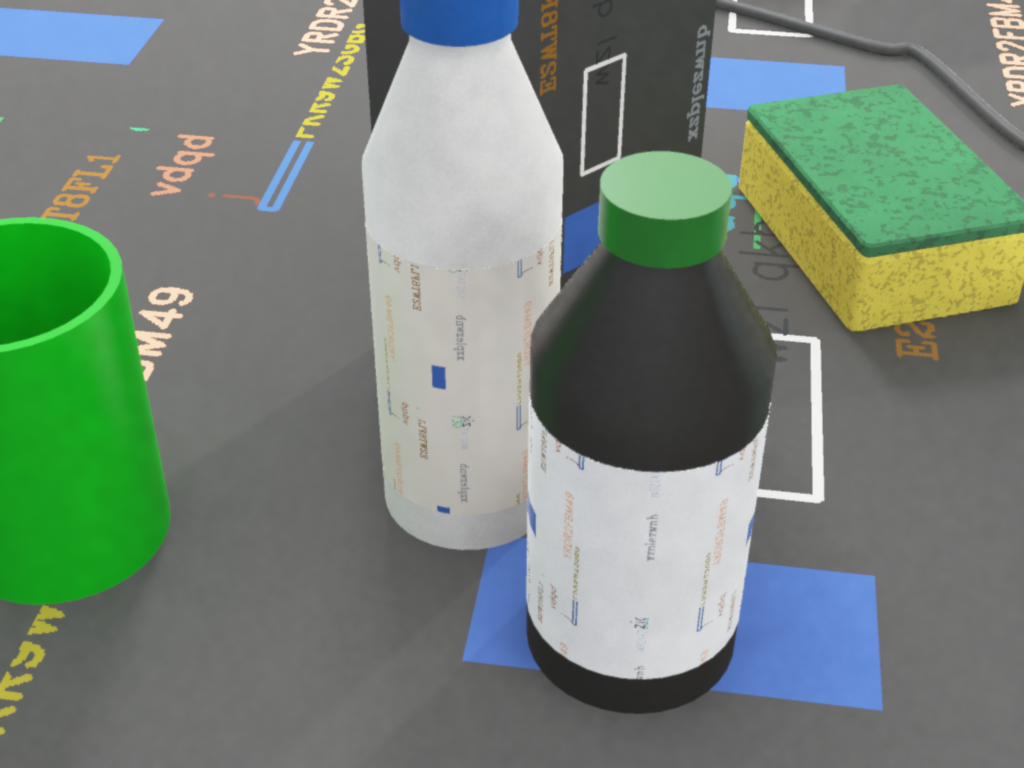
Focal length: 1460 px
Where along the depth axis is the sponge @ (883, 206), counting from the camera? Round it.
Answer: Roughly 54 cm.
What's the distance to the bottle @ (459, 271) from the camera position? Round it.
Answer: Roughly 39 cm.
Going by depth from the camera, is the spot at pixel (77, 471) the nearer one relative to the spot at pixel (587, 260)?
Answer: No.
